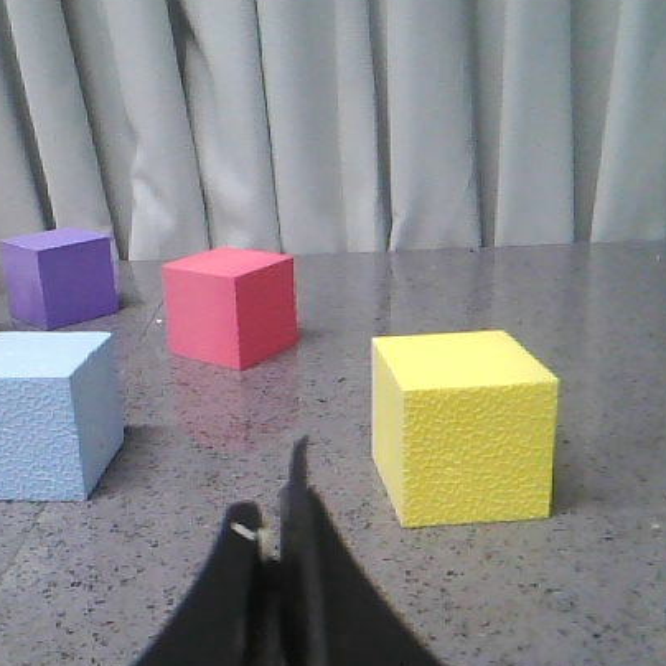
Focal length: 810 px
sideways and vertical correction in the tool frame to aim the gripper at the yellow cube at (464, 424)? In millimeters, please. Shift 72 mm to the right and 68 mm down.
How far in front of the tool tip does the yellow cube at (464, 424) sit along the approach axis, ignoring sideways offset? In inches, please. 7.1 in along the approach axis.
